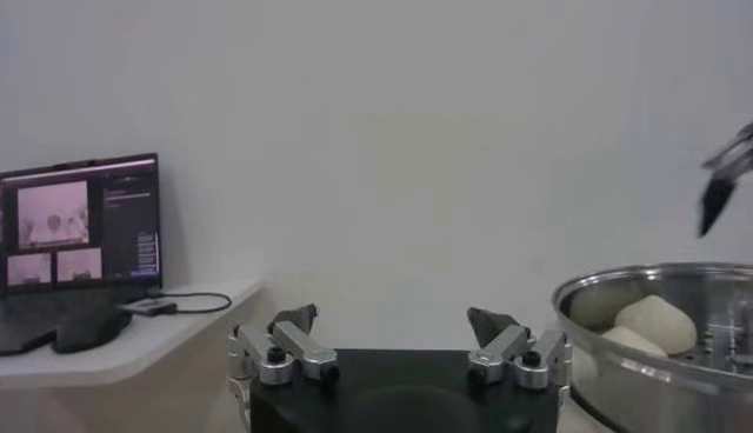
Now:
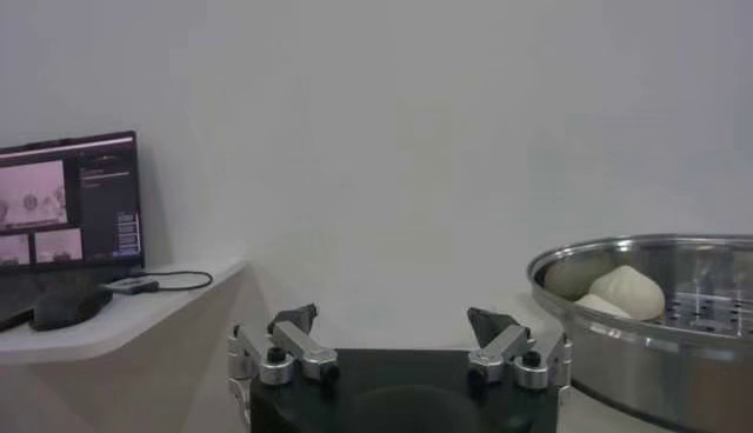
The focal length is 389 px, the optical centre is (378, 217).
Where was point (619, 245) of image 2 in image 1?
[647, 273]
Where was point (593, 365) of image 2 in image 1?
[628, 404]
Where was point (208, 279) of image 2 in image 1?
[227, 302]
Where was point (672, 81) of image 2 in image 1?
[695, 106]
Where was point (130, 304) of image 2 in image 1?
[149, 326]
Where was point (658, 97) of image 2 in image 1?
[680, 121]
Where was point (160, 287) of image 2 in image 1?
[178, 309]
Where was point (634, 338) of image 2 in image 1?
[668, 376]
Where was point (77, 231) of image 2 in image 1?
[97, 250]
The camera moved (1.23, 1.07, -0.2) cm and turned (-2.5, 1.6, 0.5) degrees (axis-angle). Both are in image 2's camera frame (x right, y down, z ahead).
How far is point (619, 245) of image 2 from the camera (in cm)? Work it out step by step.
In image 1: (647, 273)
Lens distortion: small
With the camera's turn undone = (647, 273) rotated by (2.5, -1.6, -0.5) degrees = (630, 253)
Parallax in x = 630 - 619 = 11 px
Pixels from centre = 630 - 378 = 252 px
Depth = (focal length * move right - pixels from centre * move ahead) / parallax = (389 * 1.23 - 252 * (-0.2)) / 11 = (478.47 - (-50.4)) / 11 = 528.87 / 11 = 48.1 cm
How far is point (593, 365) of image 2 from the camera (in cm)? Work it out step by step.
In image 1: (628, 404)
Lens distortion: small
With the camera's turn undone = (628, 404) rotated by (2.5, -1.6, -0.5) degrees = (610, 379)
Parallax in x = 610 - 593 = 17 px
Pixels from centre = 610 - 378 = 232 px
Depth = (focal length * move right - pixels from centre * move ahead) / parallax = (389 * 1.23 - 232 * (-0.2)) / 17 = (478.47 - (-46.4)) / 17 = 524.87 / 17 = 30.9 cm
